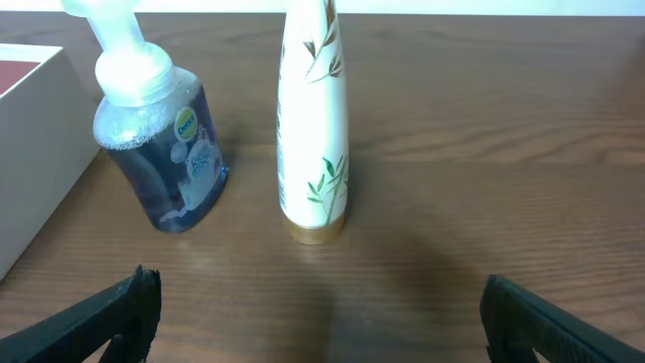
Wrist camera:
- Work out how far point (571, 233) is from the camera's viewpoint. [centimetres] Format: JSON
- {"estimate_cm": 25.4}
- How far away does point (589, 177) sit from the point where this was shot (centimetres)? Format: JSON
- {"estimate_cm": 29.3}
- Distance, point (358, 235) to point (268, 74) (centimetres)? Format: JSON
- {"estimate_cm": 25.5}
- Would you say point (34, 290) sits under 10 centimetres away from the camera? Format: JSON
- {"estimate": false}
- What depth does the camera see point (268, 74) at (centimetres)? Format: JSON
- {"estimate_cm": 41.1}
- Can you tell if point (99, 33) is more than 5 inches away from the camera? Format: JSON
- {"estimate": true}
